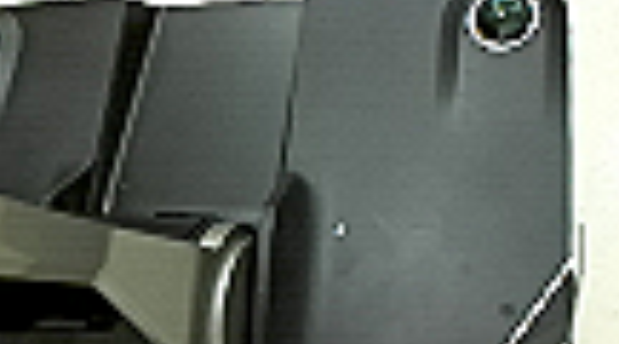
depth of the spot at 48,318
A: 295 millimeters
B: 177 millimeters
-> A
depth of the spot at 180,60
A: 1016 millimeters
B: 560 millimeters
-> B
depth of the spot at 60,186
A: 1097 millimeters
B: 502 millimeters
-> B
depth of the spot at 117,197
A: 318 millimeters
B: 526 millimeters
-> B
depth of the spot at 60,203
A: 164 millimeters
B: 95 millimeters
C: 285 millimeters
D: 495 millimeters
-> D
